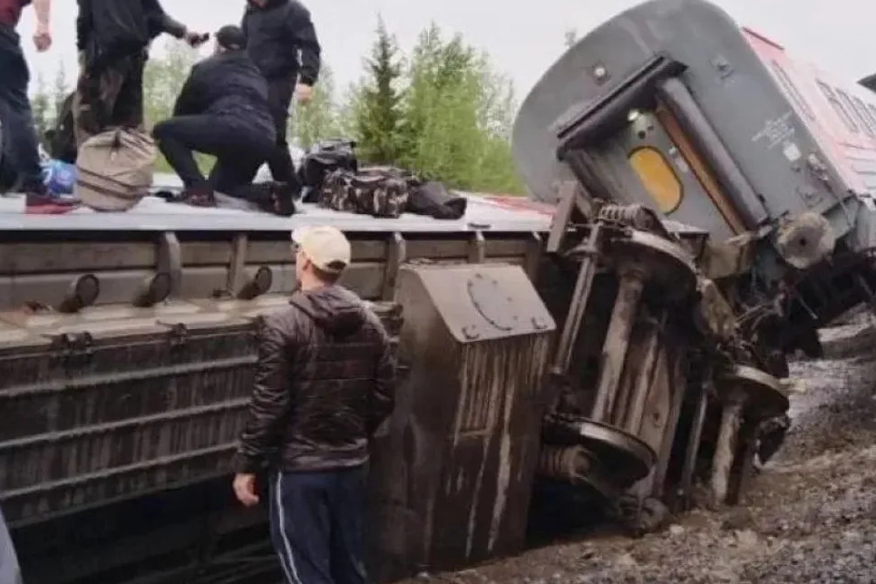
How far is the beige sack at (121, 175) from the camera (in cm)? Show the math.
Edge pixels: (75, 166), (154, 166)
Physical size ≈ 28.7 cm
Size in pixels = 154 - 75 = 79 px
Focal length ≈ 1220 px
Distance = focal length × physical size / size in pixels = 1220 × 28.7 / 79 = 443.2 cm
